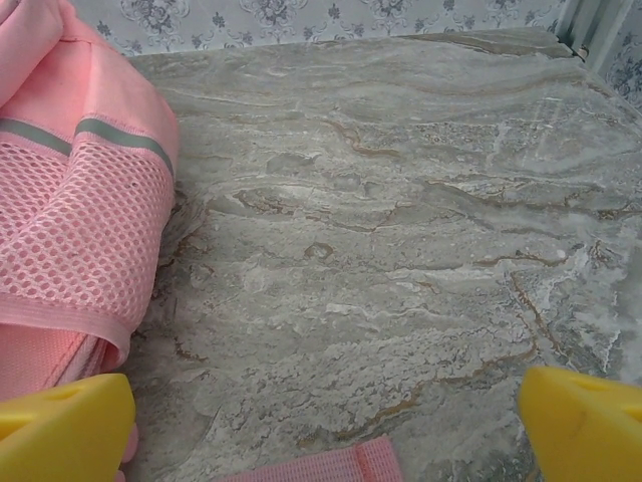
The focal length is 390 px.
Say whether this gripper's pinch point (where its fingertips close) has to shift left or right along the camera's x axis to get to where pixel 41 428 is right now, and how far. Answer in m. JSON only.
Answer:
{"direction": "left", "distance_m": 0.049}

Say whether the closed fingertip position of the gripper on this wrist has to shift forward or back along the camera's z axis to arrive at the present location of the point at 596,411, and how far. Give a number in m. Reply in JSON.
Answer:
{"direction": "back", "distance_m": 0.024}

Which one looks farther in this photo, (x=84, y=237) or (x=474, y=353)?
(x=474, y=353)

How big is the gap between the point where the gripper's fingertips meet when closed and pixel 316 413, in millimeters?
69

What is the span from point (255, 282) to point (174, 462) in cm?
8.4

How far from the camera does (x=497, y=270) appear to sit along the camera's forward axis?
194 mm

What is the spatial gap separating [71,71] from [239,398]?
0.17 m

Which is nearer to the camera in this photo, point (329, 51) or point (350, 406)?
point (350, 406)

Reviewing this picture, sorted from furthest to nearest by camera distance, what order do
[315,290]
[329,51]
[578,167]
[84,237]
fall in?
[329,51]
[578,167]
[315,290]
[84,237]

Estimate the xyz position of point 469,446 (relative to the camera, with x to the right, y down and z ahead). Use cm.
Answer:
(5.5, 7.6, 14.4)

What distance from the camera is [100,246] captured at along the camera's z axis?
0.13m

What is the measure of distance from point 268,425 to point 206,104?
252 millimetres

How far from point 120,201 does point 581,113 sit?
305 mm

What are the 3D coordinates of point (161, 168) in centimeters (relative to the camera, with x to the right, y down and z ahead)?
(-7.0, -3.2, 17.0)

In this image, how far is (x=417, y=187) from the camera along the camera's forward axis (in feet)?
0.78

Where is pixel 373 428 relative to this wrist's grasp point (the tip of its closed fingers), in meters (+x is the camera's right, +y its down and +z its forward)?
(0.019, 0.036, 0.056)

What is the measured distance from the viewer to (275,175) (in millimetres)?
250

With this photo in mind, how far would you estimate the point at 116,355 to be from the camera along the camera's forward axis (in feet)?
0.45

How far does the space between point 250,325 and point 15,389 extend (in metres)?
0.09

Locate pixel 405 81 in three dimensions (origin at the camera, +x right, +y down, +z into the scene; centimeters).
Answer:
(6.9, -13.1, 32.1)

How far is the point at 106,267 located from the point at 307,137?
177mm

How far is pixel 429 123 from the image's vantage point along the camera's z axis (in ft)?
0.92

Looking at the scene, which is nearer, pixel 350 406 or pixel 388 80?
pixel 350 406

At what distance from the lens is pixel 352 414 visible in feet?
0.50

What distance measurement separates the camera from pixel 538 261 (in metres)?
0.20

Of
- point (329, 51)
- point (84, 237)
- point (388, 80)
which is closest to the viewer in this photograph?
point (84, 237)

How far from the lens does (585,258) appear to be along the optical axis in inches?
7.75
